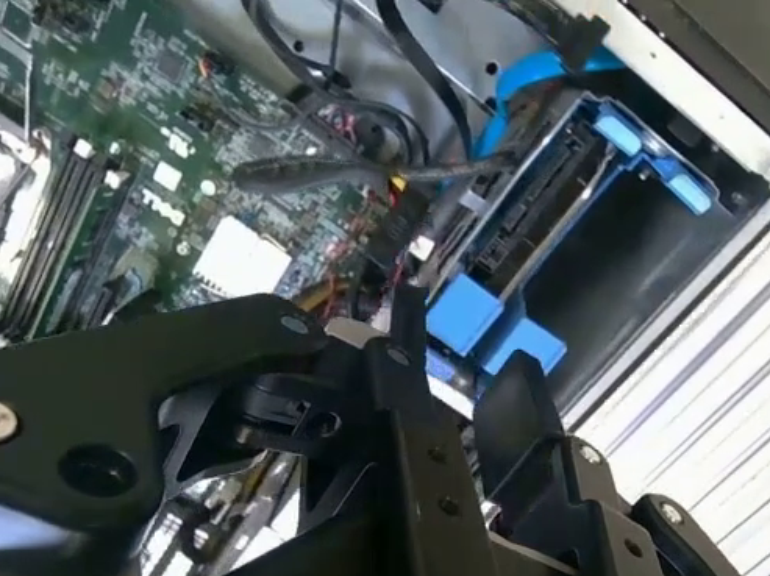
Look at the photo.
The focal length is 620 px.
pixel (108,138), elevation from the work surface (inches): 0.0
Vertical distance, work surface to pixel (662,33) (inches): 6.2
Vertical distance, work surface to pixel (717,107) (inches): 6.3
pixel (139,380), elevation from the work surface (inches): 11.5
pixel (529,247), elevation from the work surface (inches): 5.5
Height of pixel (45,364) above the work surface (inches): 11.6
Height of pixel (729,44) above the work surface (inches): 6.3
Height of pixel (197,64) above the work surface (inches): 0.0
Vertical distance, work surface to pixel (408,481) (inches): 11.5
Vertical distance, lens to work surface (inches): 14.2
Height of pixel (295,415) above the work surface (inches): 10.7
